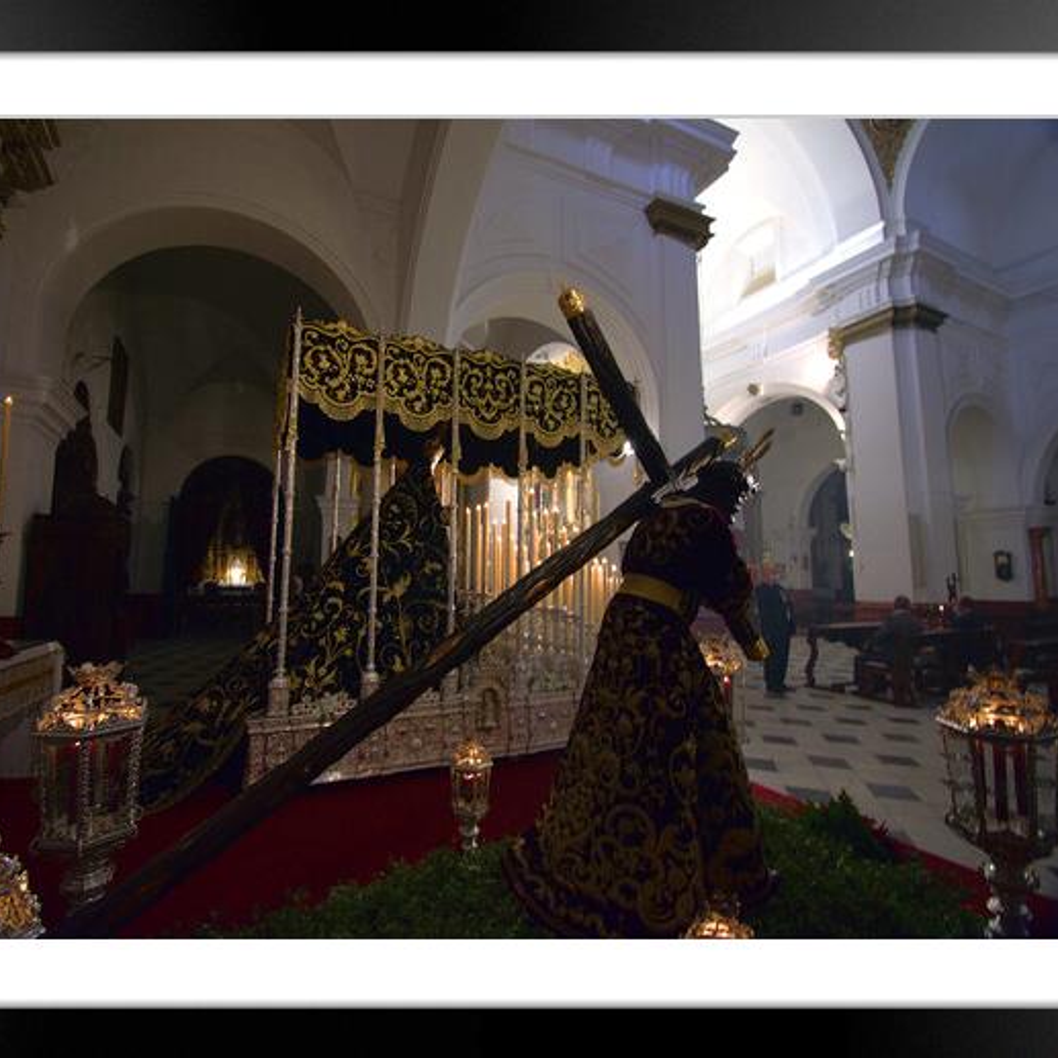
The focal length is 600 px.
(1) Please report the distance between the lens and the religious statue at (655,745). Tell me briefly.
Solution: Depth: 176 cm.
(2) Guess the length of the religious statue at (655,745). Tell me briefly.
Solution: Estimated 141 cm.
